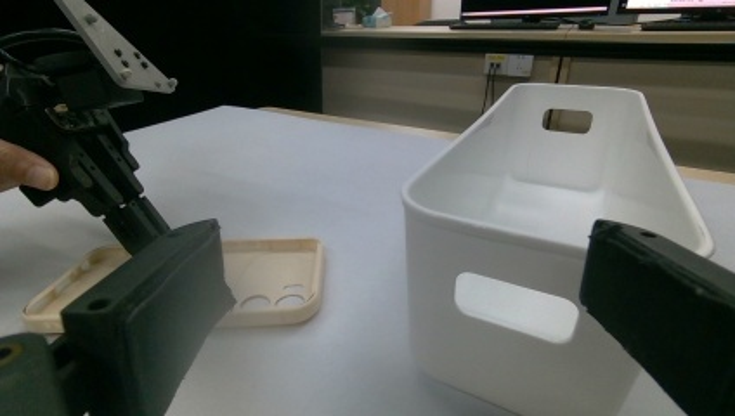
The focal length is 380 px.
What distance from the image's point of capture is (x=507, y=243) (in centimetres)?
12.2

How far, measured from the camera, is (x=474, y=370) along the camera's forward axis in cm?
16.1

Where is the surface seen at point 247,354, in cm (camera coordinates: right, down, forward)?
(-6.4, 7.9, 20.1)

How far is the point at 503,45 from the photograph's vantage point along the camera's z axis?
1.087 meters

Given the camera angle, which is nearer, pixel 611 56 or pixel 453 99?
pixel 611 56

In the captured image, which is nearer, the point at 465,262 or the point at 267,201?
the point at 465,262

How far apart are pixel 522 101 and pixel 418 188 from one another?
0.771 ft

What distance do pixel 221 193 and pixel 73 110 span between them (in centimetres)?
15.6

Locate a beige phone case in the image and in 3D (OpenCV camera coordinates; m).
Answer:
(260, 278), at (-0.072, 0.048, 0.255)

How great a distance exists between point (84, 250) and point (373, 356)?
251 mm

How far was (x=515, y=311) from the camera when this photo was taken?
8.77 inches

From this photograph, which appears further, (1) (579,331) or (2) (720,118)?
(2) (720,118)

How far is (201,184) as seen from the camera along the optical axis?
40.1 cm

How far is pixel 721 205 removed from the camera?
340 mm

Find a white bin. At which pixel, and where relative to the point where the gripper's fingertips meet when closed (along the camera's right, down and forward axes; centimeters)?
(555,260), offset (5.0, 1.0, 0.4)

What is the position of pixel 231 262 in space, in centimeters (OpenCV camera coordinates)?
(-9.8, 4.0, 27.3)

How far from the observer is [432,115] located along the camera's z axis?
5.384ft

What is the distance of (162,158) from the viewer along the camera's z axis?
1.553 ft

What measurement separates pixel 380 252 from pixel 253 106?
156.5 cm
